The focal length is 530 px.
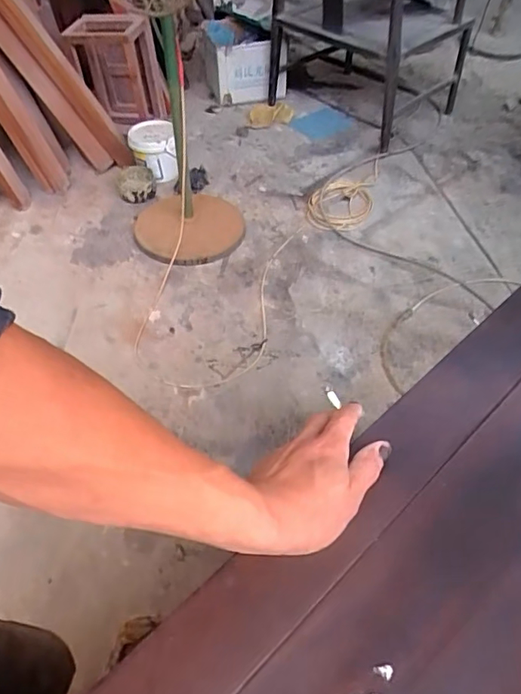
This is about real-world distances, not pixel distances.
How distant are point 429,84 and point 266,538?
2147 mm

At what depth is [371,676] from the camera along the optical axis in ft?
1.073

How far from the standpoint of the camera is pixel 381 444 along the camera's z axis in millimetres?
418

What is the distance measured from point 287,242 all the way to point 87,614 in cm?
126.7

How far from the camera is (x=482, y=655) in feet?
1.108

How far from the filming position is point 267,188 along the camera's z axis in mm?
2086

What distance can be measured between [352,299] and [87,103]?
4.792 ft

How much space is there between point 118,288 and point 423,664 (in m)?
1.627

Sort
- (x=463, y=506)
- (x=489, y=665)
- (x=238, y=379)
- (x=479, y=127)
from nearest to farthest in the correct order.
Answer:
(x=489, y=665) → (x=463, y=506) → (x=238, y=379) → (x=479, y=127)

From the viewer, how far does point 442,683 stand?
32.6cm

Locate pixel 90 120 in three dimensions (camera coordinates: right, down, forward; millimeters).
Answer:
(-699, -936, 2191)

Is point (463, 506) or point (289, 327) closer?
point (463, 506)

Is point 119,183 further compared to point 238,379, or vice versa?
point 119,183

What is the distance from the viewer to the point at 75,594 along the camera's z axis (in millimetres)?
1140

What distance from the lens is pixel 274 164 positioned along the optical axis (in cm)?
217.2

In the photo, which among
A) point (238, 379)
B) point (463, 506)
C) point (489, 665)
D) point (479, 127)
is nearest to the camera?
point (489, 665)

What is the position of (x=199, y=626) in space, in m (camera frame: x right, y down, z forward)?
(-0.040, 0.183, 0.347)

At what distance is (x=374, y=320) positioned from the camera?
1.624m

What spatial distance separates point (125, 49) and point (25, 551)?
1.939 m

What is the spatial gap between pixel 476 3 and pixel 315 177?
924 millimetres

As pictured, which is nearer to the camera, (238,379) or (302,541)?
(302,541)

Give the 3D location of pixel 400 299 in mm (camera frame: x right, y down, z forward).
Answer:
(437, -150, 1657)

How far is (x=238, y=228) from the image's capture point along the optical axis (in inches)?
75.49
